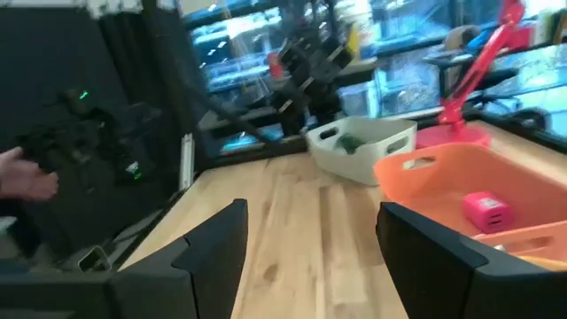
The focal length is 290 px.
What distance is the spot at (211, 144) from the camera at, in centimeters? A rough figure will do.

I'd estimate 86 cm.

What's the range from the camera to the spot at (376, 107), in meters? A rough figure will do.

Somewhere near 3.48 m.

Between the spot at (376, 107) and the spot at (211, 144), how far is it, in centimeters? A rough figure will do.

About 297 cm, straight-line.

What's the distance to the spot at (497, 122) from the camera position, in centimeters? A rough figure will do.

Roughly 64 cm from the viewpoint.

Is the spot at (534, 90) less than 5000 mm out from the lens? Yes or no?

yes

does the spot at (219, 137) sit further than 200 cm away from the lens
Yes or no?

no

